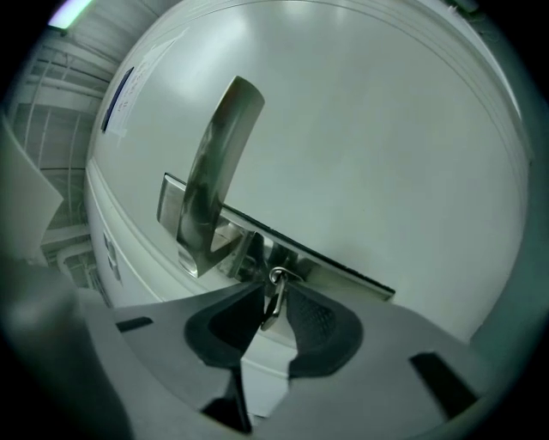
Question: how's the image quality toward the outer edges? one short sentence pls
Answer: The corners are black from the fisheye vignette, and the view is strongly curved near the edges.

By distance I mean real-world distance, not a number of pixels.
Question: How much distance lies between the spot at (382, 215) and the spot at (272, 139), point to point?
Answer: My estimate is 13 cm.

Question: Please tell me the depth of the spot at (382, 215) as seen from the camera.
Answer: The camera is 10 cm from the spot at (382, 215).

Question: Tell me how far into the scene the plate seen at (343, 270) sits, measured from the camera.
Answer: Roughly 11 cm.

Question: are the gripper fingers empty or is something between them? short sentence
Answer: There's a small shiny metal piece, like a ring or clip, between the fingertips.

Question: I'd like the distance from the camera to the handle seen at (214, 163).
Answer: 6 cm or so.

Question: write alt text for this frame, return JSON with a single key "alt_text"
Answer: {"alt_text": "Fisheye wrist-camera view of a gripper with black fingertips at a metal lever handle and its backplate on a pale door."}

